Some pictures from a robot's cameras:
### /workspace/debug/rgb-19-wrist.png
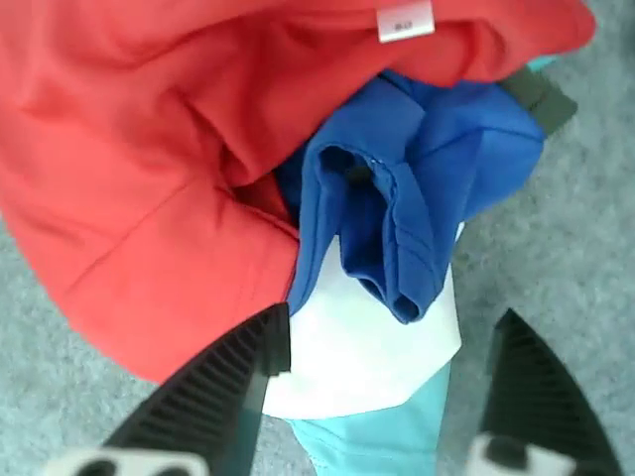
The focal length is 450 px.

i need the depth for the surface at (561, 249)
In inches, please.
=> About 9.0 inches.
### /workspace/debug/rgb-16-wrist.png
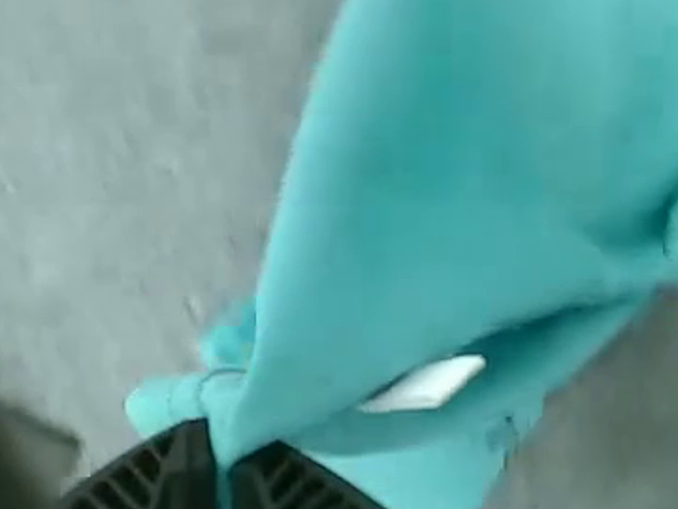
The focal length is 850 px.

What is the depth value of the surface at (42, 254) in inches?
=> Around 11.8 inches.
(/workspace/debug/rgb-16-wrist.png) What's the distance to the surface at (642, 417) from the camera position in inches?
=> Approximately 10.5 inches.
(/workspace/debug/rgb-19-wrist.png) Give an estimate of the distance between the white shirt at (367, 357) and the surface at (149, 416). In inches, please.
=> Looks like 4.8 inches.
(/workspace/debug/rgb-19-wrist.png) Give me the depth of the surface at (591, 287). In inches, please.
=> Its depth is about 9.0 inches.
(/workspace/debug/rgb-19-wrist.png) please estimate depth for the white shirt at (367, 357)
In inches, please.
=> Depth: 7.7 inches.
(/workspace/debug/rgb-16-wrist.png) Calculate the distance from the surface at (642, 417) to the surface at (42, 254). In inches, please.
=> About 8.2 inches apart.
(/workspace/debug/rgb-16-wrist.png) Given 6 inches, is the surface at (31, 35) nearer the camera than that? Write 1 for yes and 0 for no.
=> 0
